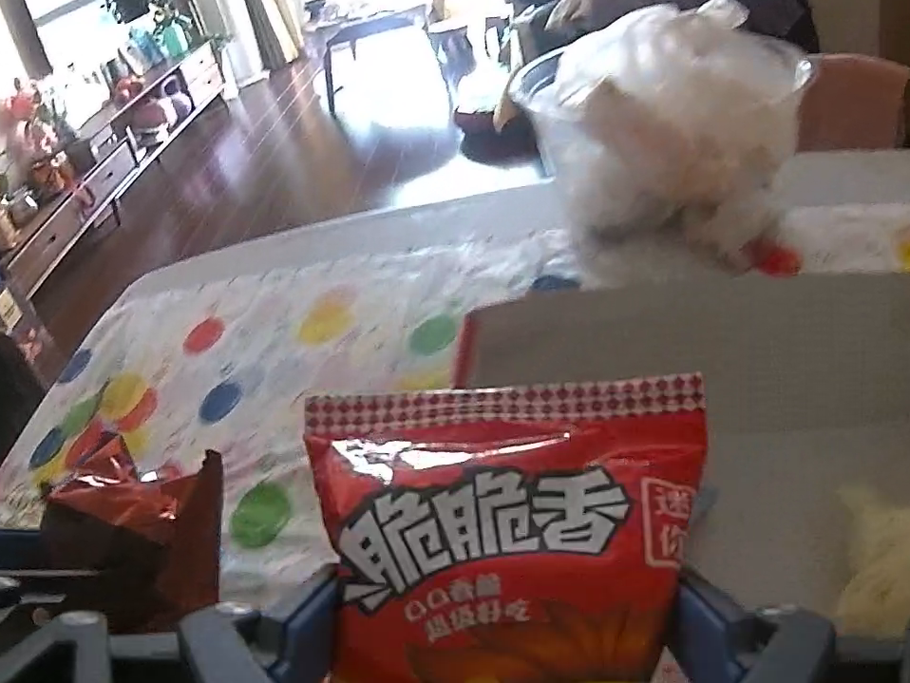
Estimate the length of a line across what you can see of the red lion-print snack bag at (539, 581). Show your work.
Physical size ≈ 6.1 cm
Edge pixels: (342, 593), (677, 573)
Size in the image = √((677 − 342)² + (593 − 573)²) = 336 px
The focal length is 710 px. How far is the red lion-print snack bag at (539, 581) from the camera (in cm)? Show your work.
Depth = focal length × physical size ÷ size in the image = 710 × 6.1 ÷ 336 = 12.9 cm
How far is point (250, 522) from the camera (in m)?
0.428
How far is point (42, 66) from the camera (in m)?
2.620
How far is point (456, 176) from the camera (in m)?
2.538
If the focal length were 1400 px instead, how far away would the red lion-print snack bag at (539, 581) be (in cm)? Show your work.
Depth = focal length × physical size ÷ size in the image = 1400 × 6.1 ÷ 336 = 25.4 cm
